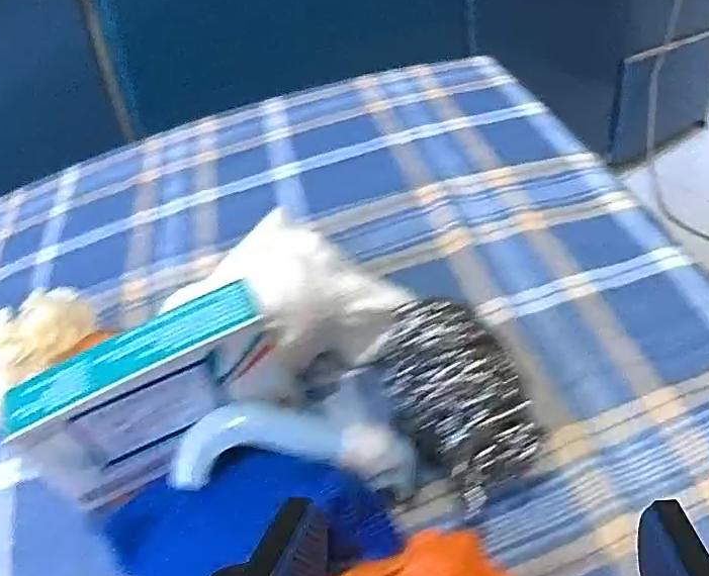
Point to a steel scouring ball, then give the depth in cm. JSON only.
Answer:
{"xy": [460, 385], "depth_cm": 17.6}

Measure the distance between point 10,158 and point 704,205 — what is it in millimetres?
1199

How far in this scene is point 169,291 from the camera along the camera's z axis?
0.29m

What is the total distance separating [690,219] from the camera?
3.596ft

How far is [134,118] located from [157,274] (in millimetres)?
371

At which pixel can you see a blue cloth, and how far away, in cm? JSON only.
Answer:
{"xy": [219, 524], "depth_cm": 16.5}

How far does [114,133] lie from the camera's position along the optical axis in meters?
0.60

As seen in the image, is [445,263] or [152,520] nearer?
[152,520]

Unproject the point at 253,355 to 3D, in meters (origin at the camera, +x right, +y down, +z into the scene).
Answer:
(-0.030, 0.019, 0.181)

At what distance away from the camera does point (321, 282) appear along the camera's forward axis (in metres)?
0.22

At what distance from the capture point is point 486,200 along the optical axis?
0.30m

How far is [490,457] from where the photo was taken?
167 millimetres

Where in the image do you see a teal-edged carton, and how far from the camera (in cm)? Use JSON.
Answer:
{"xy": [137, 385], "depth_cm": 16.9}

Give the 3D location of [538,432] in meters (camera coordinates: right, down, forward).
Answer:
(0.052, 0.041, 0.170)

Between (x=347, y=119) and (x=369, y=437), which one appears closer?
(x=369, y=437)

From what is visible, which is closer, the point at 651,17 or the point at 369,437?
the point at 369,437

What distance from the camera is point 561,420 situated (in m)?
0.20

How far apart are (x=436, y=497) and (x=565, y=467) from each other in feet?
0.14

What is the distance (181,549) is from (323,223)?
177 mm

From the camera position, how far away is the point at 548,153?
322 millimetres

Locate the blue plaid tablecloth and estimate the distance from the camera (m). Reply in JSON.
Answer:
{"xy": [523, 221], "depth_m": 0.281}
